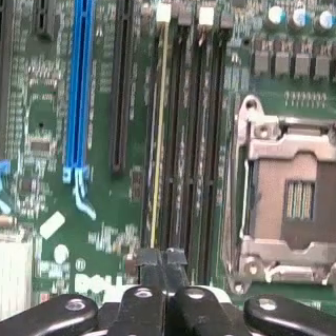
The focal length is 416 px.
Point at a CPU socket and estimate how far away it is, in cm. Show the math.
Location: (301, 190)
Edges: (293, 282), (303, 118)
Apparent size = sqrt((303 - 293)**2 + (282 - 118)**2) = 164 px
Physical size ~ 8.5 cm
Distance = focal length * physical size / apparent size = 416 * 8.5 / 164 = 21.6 cm
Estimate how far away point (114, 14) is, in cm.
21.4
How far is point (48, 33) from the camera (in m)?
0.21
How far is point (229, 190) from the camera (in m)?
0.21
